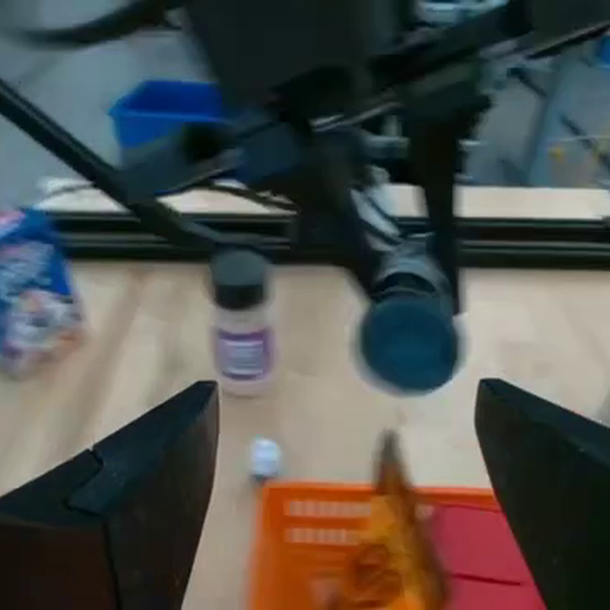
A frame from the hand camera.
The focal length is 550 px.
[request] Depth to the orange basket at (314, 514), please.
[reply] 321 millimeters.
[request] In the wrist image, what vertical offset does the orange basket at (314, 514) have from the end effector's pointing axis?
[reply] Around 170 millimeters down, I think.
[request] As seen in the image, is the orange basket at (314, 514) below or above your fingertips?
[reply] In the image, the orange basket at (314, 514) is below the fingertips.
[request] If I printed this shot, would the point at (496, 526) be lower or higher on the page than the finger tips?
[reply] In the shot, the point at (496, 526) appears lower than the finger tips.
